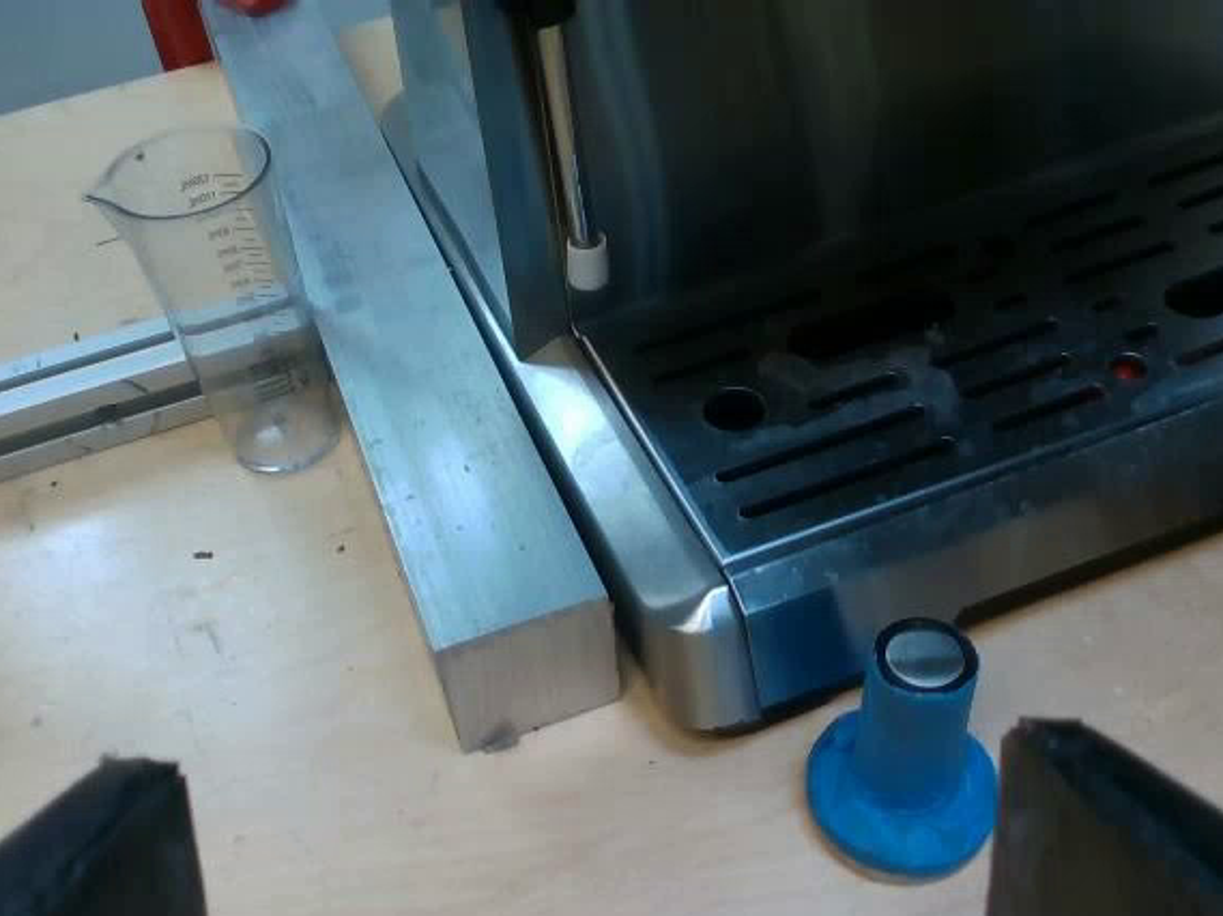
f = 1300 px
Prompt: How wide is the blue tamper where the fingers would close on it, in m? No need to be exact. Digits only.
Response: 0.05

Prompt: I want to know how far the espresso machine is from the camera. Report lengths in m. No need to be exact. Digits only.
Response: 0.43

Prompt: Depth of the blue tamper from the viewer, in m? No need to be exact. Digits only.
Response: 0.32

